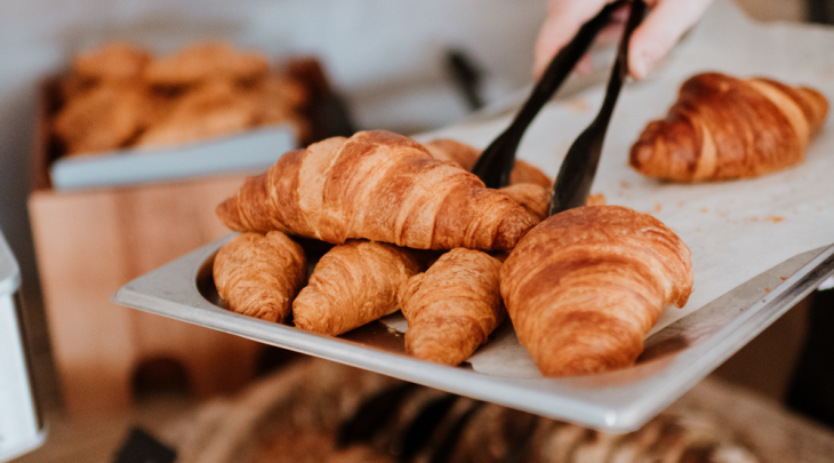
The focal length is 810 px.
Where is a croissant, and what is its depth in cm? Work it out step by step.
Location: (375, 198)
Opposite edges: (222, 202), (535, 218)
Apparent size = sqrt((535 - 222)^2 + (218 - 202)^2) = 313 px
Real size: about 14.7 cm
Distance from the camera = focal length * real size / apparent size = 810 * 14.7 / 313 = 38.0 cm
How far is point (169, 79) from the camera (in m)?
1.016
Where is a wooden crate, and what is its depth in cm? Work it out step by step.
Location: (131, 252)
Opposite edges: (63, 392), (299, 56)
Apparent size = sqrt((299 - 63)^2 + (392 - 56)^2) = 411 px
Real size: about 39.7 cm
Distance from the camera = focal length * real size / apparent size = 810 * 39.7 / 411 = 78.2 cm
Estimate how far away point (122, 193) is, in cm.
75.3
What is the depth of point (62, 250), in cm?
75.8
